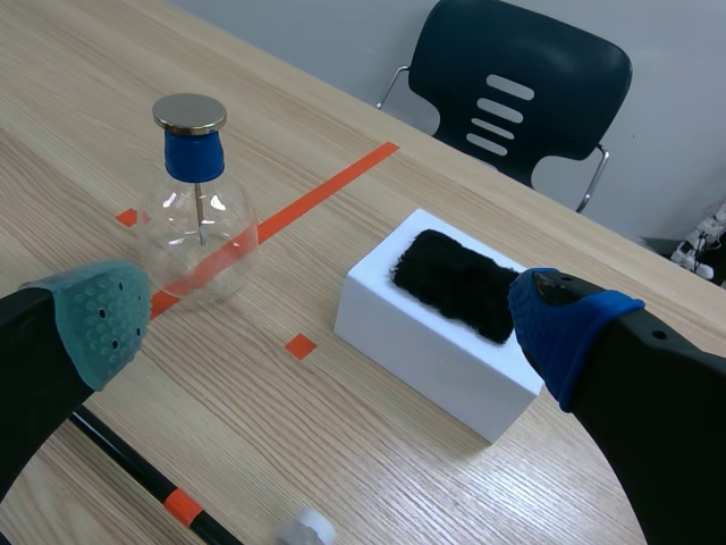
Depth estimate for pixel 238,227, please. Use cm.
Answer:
approximately 34.4 cm
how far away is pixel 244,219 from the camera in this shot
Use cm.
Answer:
approximately 35.0 cm
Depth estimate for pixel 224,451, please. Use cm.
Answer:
approximately 30.2 cm
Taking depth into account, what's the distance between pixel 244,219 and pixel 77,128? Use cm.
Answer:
approximately 30.4 cm
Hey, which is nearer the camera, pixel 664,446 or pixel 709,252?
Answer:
pixel 664,446
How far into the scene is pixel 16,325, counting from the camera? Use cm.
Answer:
approximately 7.4 cm
